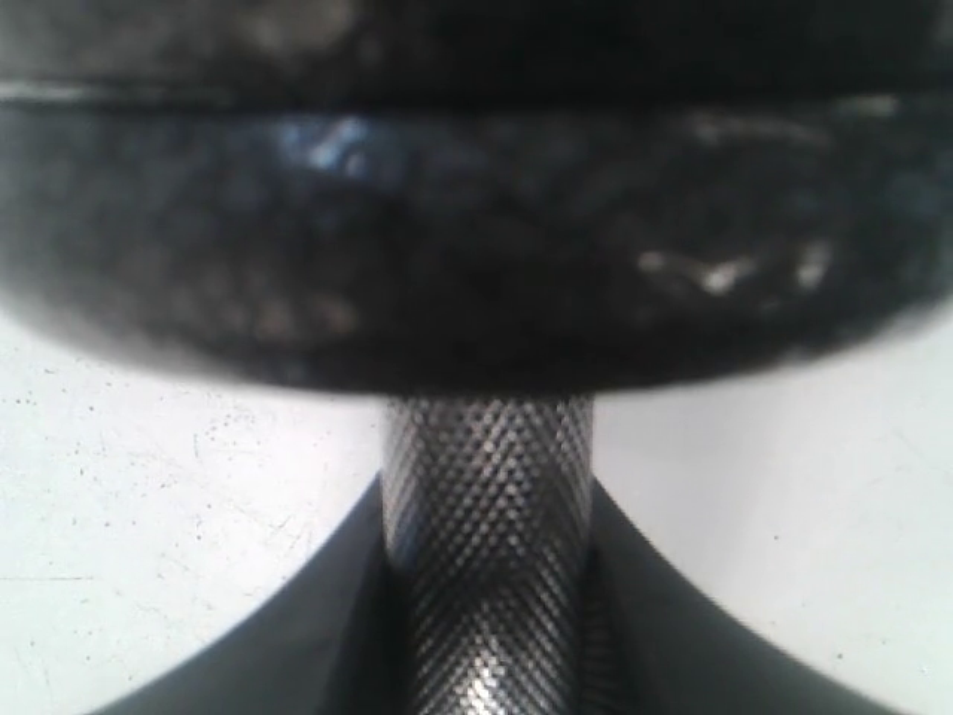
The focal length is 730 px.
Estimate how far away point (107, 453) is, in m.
0.168
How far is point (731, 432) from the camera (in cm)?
16.1
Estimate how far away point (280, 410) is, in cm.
16.4
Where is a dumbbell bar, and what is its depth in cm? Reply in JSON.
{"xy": [487, 499], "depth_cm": 8.0}
